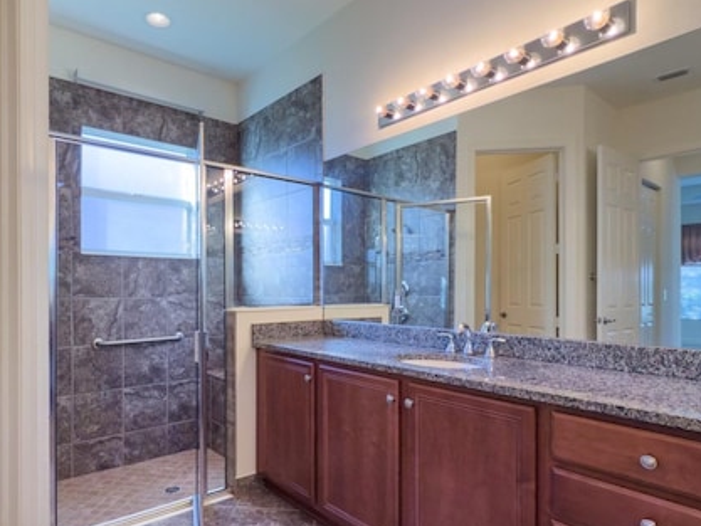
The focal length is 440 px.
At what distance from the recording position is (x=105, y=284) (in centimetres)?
282

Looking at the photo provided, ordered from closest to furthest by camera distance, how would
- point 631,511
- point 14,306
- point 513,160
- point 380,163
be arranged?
point 631,511 < point 14,306 < point 513,160 < point 380,163

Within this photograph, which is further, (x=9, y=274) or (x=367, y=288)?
(x=367, y=288)

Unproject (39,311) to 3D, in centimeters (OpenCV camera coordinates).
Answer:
(-127, 20, 167)

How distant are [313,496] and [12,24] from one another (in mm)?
2378

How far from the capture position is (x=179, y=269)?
3179 mm

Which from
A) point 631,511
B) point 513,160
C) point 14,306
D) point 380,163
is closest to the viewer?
point 631,511

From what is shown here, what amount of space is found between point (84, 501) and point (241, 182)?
2.09 meters

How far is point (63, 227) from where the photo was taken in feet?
8.75

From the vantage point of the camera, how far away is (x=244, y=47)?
11.1 feet

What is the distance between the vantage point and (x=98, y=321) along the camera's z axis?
2778 millimetres

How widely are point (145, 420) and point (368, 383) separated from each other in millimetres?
1941

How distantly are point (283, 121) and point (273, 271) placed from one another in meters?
1.28

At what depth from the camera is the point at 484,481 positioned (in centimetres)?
145

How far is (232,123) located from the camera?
3910 mm

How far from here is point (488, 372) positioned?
166cm

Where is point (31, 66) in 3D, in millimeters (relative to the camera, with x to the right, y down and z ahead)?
(-1257, -766, 1675)

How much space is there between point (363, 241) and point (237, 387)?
1.18 metres

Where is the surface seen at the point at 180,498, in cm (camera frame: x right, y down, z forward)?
(-96, 133, 232)

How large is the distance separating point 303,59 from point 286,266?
61.5 inches

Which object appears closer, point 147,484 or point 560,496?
point 560,496

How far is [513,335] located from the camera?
202 centimetres

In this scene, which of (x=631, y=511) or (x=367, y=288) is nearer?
(x=631, y=511)
